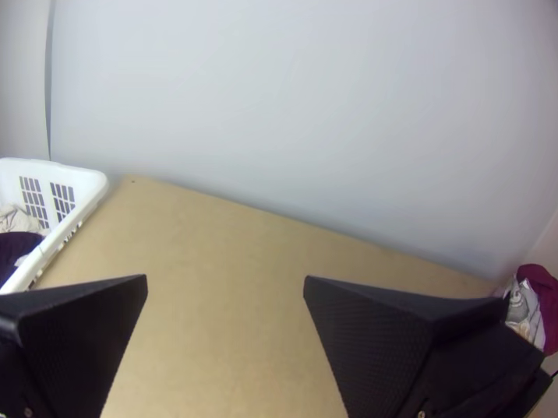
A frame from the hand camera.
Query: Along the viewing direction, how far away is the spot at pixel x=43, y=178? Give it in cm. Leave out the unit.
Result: 42.5
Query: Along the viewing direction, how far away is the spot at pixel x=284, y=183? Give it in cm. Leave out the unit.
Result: 64.8
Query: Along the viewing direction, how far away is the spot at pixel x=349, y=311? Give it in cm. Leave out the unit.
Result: 7.9
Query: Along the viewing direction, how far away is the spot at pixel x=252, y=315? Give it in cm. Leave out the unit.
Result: 34.4
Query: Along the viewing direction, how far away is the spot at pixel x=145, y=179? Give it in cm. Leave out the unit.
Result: 50.8
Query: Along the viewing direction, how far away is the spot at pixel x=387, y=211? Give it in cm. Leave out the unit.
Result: 67.5
